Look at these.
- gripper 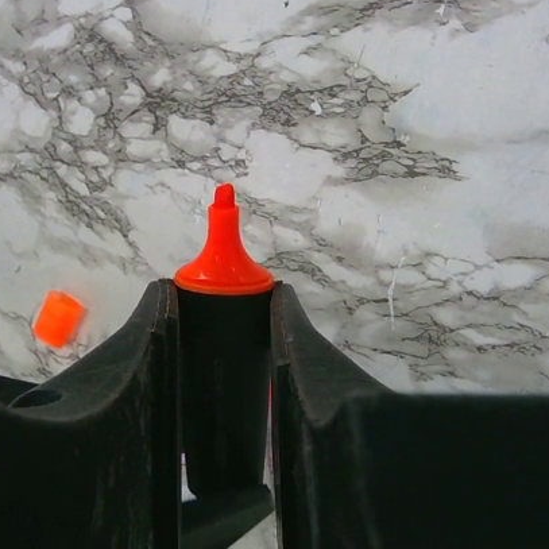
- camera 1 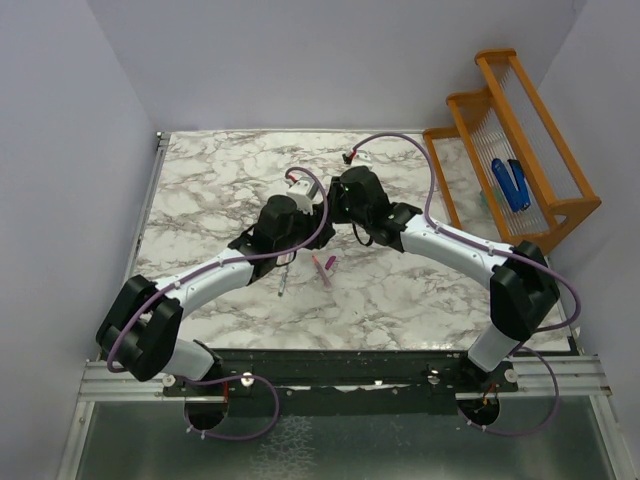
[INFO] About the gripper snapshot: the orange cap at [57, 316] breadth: 0.03m
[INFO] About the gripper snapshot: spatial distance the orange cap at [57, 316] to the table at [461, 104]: 0.28m
